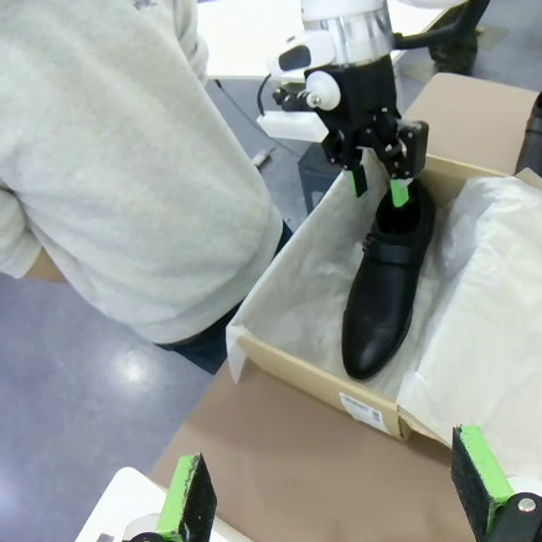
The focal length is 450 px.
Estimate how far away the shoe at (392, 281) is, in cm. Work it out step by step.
Real size: about 7.4 cm
Edges: (358, 272), (415, 288)
Size in the image = sqrt((415 - 358)^2 + (288 - 272)^2) = 59 px
Depth = focal length * real size / size in the image = 450 * 7.4 / 59 = 56.4 cm
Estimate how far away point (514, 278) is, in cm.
47.0
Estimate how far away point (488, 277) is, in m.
0.46
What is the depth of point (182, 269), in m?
0.62
